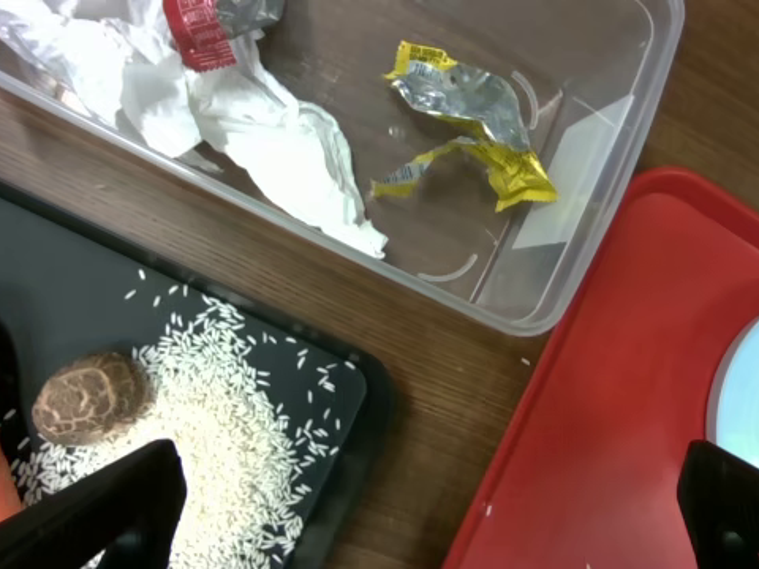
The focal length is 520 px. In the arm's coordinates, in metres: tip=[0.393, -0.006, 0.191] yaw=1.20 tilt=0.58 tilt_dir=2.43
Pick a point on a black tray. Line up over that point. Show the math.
Black tray: pixel (29, 266)
Where the gripper would land: (355, 375)
Error right in the image: about -0.167 m
Error up in the image: about 0.056 m
Image right, in the arm's axes = (cos(yaw), sin(yaw)) = (cos(1.20), sin(1.20)) = (0.362, 0.932)
Image up, in the arm's axes = (-sin(yaw), cos(yaw)) = (-0.932, 0.362)
Move = error right * image right + error up * image up = -0.167 * (0.362, 0.932) + 0.056 * (-0.932, 0.362) = (-0.113, -0.135) m
Goal = tip + move = (0.393, -0.006) + (-0.113, -0.135) = (0.280, -0.141) m
Length of the move = sqrt((-0.113)^2 + (-0.135)^2) = 0.176 m
Lined up already (within 0.02 m)? 0.176 >= 0.02, so no
